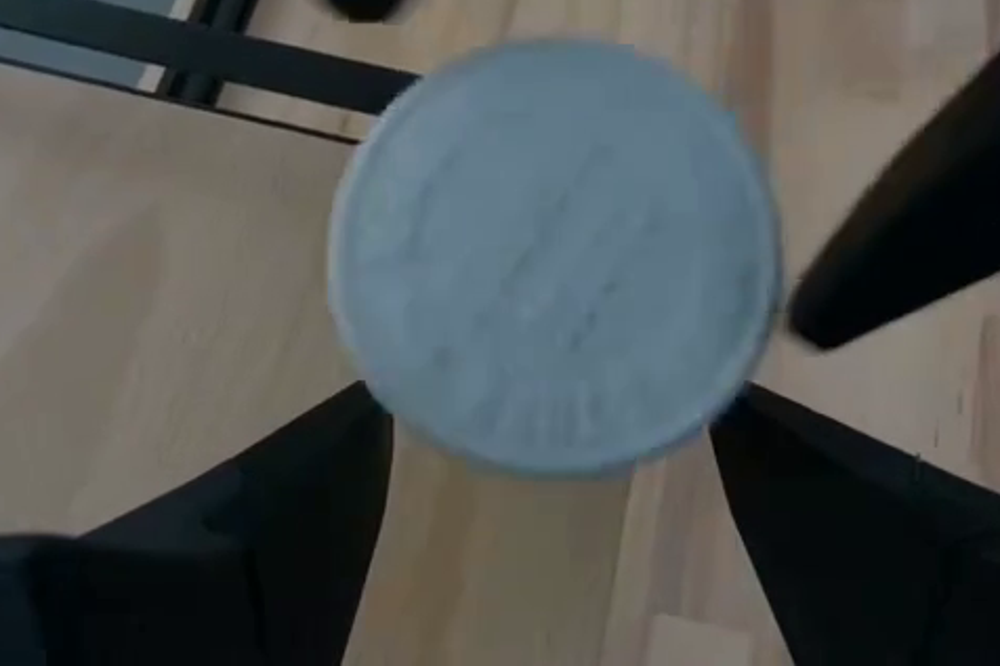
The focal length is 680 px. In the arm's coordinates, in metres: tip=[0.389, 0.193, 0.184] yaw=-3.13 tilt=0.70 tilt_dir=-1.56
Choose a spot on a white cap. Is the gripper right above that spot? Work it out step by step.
White cap: at (553, 263)
Going straight down, the gripper lands at: (567, 413)
Gap right in the picture ~ -0.005 m
Gap up in the picture ~ 0.006 m
Picture right, in the arm's axes = (cos(yaw), sin(yaw)) = (cos(-3.13), sin(-3.13)) = (-1.000, -0.012)
Picture up, in the arm's axes = (-sin(yaw), cos(yaw)) = (0.012, -1.000)
Move = gap right * picture right + gap up * picture up = -0.005 * (-1.000, -0.012) + 0.006 * (0.012, -1.000) = (0.005, -0.006) m
Target = tip + move = (0.389, 0.193) + (0.005, -0.006) = (0.394, 0.187) m
Distance to move = sqrt(0.005**2 + (-0.006)**2) = 0.008 m
Lined up (within 0.02 m)? 0.008 < 0.02, so yes
